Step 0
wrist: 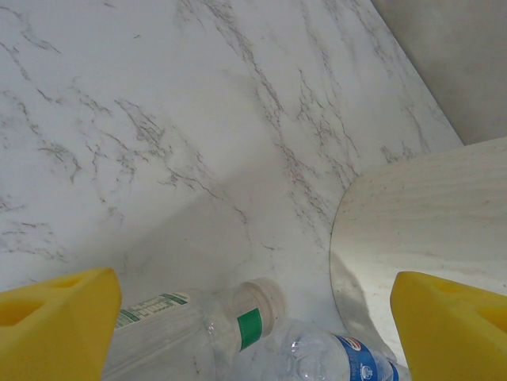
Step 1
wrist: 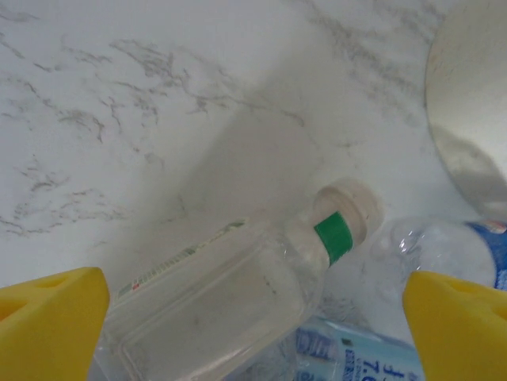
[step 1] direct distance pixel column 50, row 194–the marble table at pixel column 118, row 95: 0.070 m.
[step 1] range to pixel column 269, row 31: 0.216 m.
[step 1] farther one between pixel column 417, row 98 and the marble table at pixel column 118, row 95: Pixel column 417, row 98.
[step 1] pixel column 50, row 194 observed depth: 0.174 m.
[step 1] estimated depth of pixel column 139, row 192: 0.186 m.
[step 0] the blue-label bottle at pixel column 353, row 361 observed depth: 0.239 m.
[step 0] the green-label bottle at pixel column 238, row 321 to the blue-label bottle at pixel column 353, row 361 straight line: 0.108 m.
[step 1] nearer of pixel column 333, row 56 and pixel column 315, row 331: Pixel column 315, row 331.
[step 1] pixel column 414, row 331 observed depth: 0.091 m.
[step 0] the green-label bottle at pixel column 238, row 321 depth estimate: 0.198 m.
